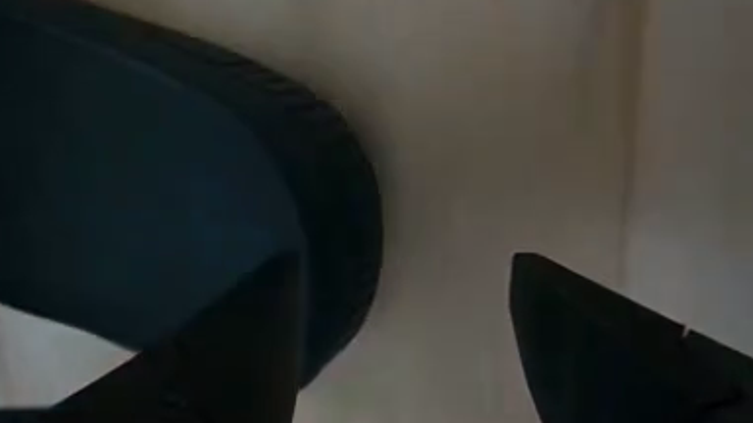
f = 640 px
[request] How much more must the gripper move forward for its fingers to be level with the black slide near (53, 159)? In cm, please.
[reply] About 5 cm along the axis.
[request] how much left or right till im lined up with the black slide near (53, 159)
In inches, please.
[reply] About 3 in to the left.
